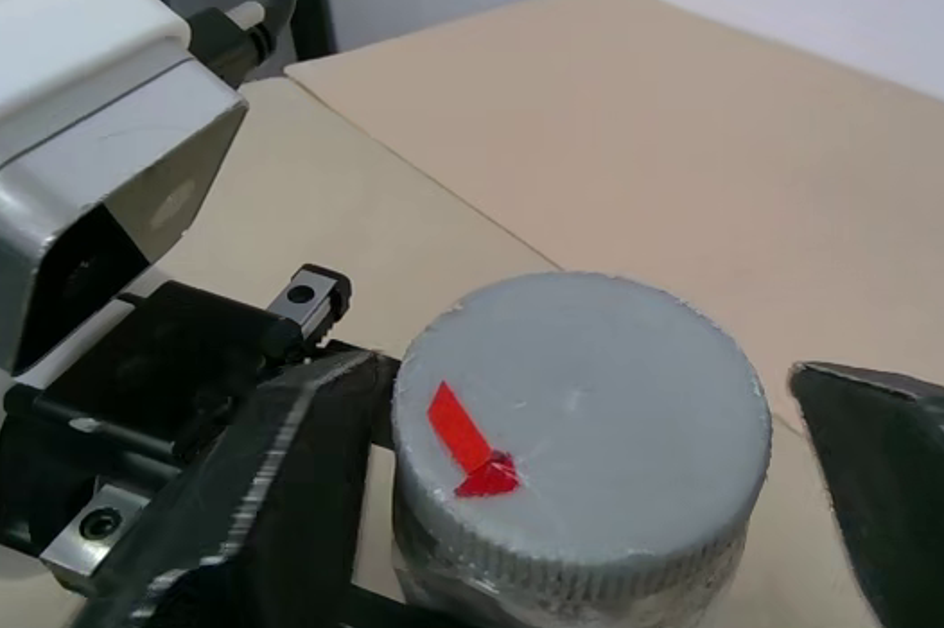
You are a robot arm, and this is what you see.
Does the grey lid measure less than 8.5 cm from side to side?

Yep

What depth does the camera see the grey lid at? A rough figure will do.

About 8 cm

